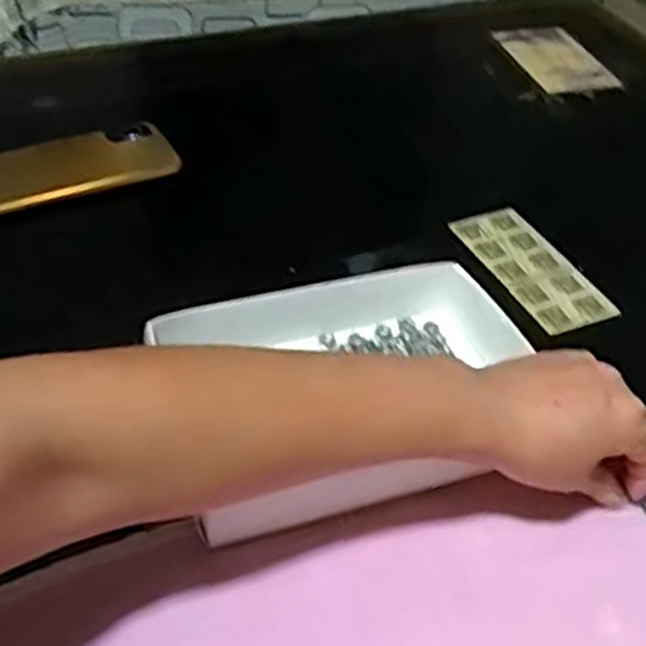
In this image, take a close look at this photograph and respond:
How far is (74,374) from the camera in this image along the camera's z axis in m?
0.302

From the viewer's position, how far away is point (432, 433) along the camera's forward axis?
37.6 cm

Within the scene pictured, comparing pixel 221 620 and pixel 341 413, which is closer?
pixel 341 413

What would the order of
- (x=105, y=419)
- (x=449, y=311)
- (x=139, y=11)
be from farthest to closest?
1. (x=139, y=11)
2. (x=449, y=311)
3. (x=105, y=419)

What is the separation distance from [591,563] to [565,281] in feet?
0.736

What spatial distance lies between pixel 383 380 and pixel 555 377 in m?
0.096

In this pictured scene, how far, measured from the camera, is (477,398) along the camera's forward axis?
15.23 inches

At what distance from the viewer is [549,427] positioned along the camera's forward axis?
0.400m

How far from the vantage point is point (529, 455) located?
0.400 m

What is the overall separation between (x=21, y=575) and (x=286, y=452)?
153 millimetres

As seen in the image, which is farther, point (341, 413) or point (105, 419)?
point (341, 413)

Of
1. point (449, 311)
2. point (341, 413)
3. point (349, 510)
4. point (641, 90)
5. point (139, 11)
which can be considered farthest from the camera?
point (139, 11)

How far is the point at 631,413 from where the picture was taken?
413mm

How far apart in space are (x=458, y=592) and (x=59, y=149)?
420mm

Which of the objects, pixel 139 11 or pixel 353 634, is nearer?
pixel 353 634

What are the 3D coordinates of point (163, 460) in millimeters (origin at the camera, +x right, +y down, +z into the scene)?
(-59, 51, 315)

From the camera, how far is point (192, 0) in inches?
47.32

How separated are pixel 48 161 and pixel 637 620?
1.565 feet

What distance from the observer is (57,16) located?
111.3 centimetres

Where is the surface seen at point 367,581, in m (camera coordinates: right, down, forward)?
(0.021, 0.125, 0.419)

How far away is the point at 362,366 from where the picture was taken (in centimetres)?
36.2

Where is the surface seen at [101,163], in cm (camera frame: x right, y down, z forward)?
(-16.3, -11.7, 61.9)

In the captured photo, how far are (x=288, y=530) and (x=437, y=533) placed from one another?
0.076m
